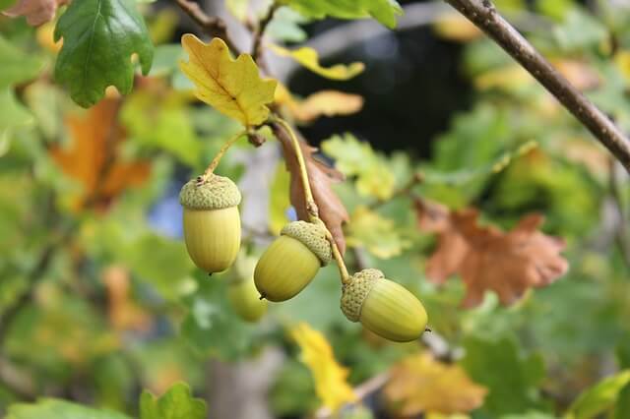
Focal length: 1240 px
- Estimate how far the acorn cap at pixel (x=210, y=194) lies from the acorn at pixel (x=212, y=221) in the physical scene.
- 8 mm
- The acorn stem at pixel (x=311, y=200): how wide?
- 2 mm
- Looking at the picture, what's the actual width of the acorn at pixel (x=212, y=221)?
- 16 mm
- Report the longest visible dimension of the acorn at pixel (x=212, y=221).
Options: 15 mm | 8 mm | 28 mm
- 28 mm
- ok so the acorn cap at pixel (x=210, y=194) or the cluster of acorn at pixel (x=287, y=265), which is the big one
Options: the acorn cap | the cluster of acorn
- the cluster of acorn
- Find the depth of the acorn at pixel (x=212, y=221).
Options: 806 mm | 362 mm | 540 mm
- 362 mm
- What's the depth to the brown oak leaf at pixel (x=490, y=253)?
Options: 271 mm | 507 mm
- 507 mm
